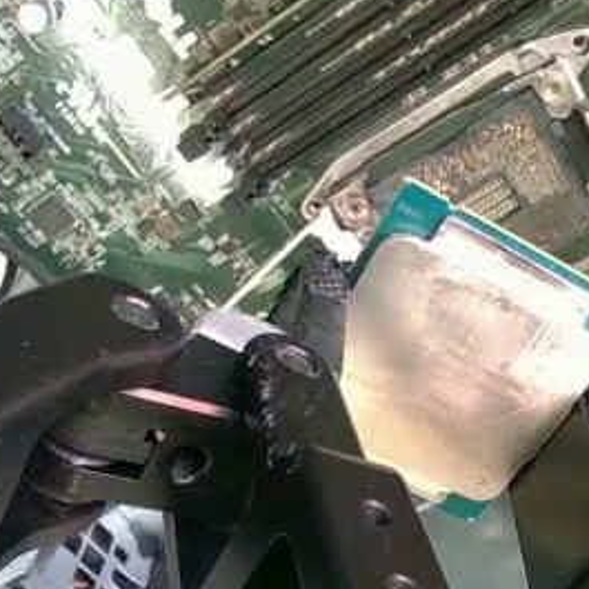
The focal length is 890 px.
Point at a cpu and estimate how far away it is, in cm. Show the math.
Pixel: (483, 372)
Edge pixels: (347, 295), (563, 419)
Size in pixels = √((563 − 347)² + (419 − 295)²) = 249 px
True size ≈ 4.2 cm
Depth = focal length × true size / size in pixels = 890 × 4.2 / 249 = 15.0 cm
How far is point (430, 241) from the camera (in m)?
0.13
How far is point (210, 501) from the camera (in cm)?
10.9
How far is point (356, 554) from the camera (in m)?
0.08
